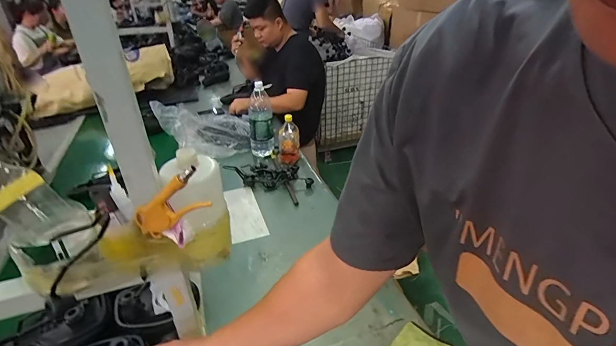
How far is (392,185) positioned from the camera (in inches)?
12.41

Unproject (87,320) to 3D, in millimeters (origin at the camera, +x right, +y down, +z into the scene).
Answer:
(-487, 325, 734)

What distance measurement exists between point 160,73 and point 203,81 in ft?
1.04

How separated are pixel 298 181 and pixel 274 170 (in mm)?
101

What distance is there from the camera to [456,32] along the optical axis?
0.819 feet

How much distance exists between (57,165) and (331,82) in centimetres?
171.8

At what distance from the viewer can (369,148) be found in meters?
0.35

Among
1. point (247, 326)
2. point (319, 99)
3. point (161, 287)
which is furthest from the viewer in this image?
point (319, 99)

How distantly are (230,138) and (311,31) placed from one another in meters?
1.51

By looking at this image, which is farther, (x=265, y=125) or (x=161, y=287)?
(x=265, y=125)

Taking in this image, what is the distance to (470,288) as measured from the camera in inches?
10.93

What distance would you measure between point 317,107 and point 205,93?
0.75 meters

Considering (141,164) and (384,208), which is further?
(141,164)

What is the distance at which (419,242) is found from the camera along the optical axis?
1.207 ft

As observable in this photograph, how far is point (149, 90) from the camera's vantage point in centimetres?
212.4

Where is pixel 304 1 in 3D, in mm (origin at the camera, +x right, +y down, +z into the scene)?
(-26, -1153, 2230)

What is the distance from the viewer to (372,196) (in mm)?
328

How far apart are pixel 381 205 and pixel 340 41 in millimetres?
2666

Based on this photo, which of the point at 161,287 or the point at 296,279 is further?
the point at 161,287

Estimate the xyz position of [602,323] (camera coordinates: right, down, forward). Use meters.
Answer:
(0.158, 0.081, 0.178)

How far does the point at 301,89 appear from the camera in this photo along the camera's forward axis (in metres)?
1.86

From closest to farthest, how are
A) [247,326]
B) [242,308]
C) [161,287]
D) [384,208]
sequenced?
[384,208] → [247,326] → [161,287] → [242,308]

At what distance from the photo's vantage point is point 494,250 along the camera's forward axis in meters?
0.24
